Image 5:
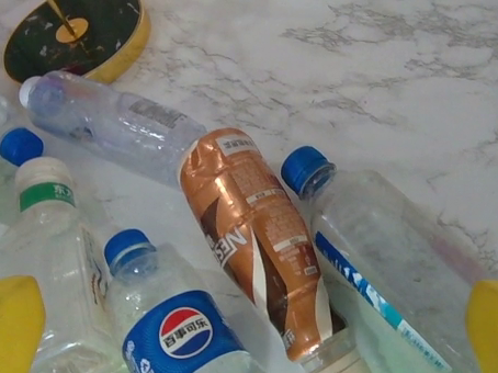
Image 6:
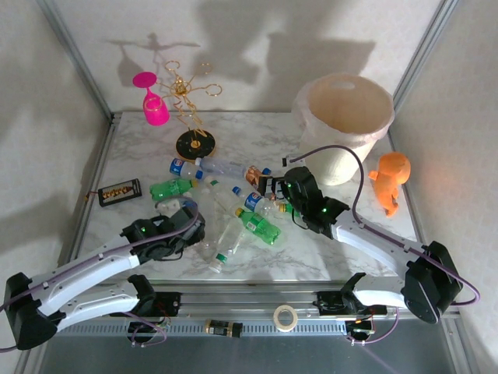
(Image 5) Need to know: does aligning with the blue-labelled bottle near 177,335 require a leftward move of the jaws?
yep
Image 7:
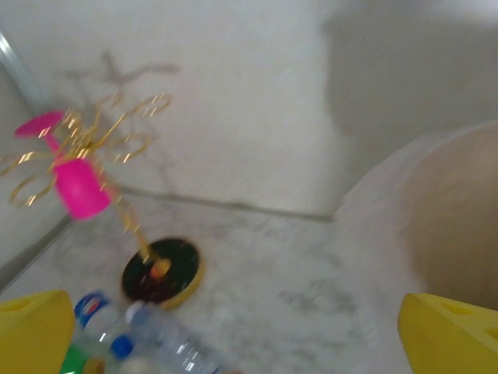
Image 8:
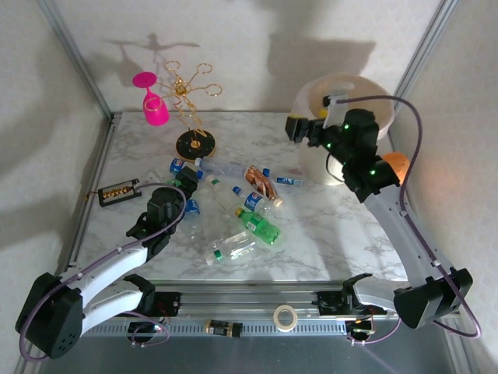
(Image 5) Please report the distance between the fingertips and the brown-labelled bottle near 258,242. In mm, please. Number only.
144
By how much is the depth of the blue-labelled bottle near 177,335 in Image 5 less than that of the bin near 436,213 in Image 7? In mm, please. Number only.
52
